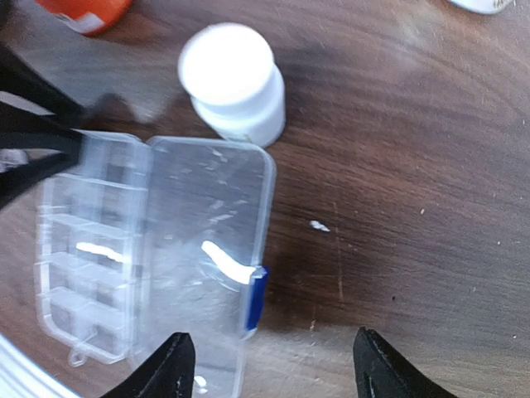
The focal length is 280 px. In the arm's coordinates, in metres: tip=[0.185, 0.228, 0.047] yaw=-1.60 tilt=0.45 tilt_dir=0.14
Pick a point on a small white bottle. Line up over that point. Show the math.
Small white bottle: pixel (228, 72)
Going straight down, the gripper lands at: (280, 307)
Error right in the picture: about -0.010 m
Error up in the picture: about 0.092 m
Picture right, in the arm's axes = (cos(yaw), sin(yaw)) = (cos(-1.60), sin(-1.60)) = (-0.029, -1.000)
Picture up, in the arm's axes = (-sin(yaw), cos(yaw)) = (1.000, -0.029)
Move = error right * picture right + error up * picture up = -0.010 * (-0.029, -1.000) + 0.092 * (1.000, -0.029) = (0.092, 0.007) m
Goal = tip + move = (0.185, 0.228) + (0.092, 0.007) = (0.277, 0.235) m
Length of the move = sqrt(0.092^2 + 0.007^2) = 0.092 m
Lined up before moving (within 0.02 m)? 0.092 >= 0.02, so no
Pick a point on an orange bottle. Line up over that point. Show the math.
Orange bottle: pixel (89, 16)
Going straight down, the gripper lands at: (280, 307)
Error right in the picture: about -0.114 m
Error up in the picture: about 0.171 m
Picture right, in the arm's axes = (cos(yaw), sin(yaw)) = (cos(-1.60), sin(-1.60)) = (-0.029, -1.000)
Picture up, in the arm's axes = (-sin(yaw), cos(yaw)) = (1.000, -0.029)
Move = error right * picture right + error up * picture up = -0.114 * (-0.029, -1.000) + 0.171 * (1.000, -0.029) = (0.174, 0.109) m
Goal = tip + move = (0.185, 0.228) + (0.174, 0.109) = (0.359, 0.337) m
Length of the move = sqrt(0.174^2 + 0.109^2) = 0.205 m
Lined up before moving (within 0.02 m)? 0.205 >= 0.02, so no
